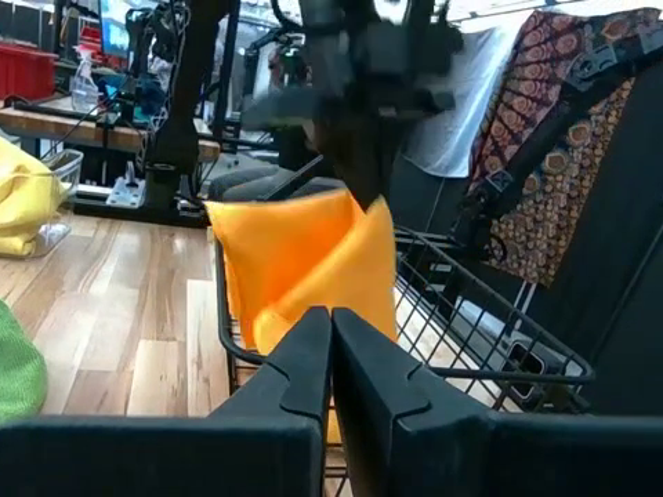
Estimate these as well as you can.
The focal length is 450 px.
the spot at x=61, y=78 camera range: 228.8 cm
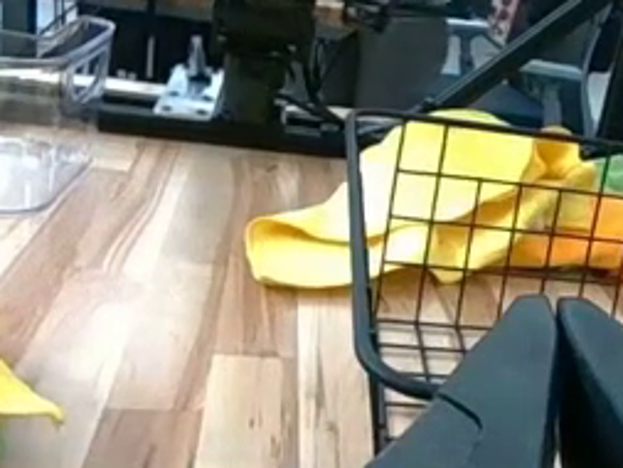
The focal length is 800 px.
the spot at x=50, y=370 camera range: 43.2 cm
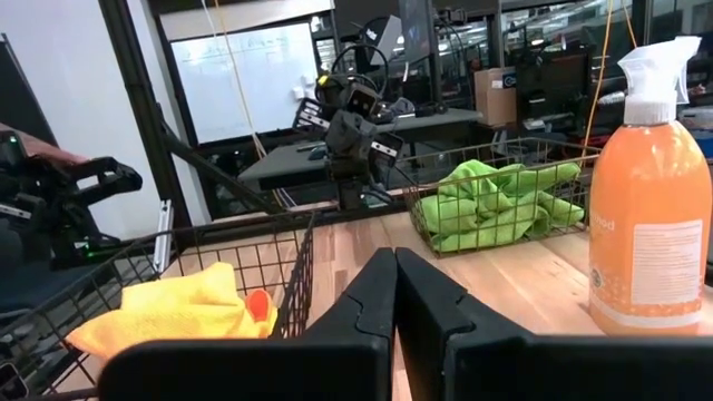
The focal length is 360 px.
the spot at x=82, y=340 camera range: 29.6 cm
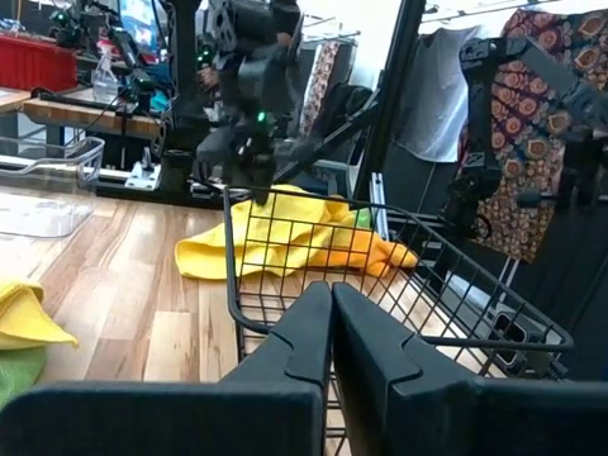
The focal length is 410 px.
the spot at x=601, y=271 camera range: 202.9 cm
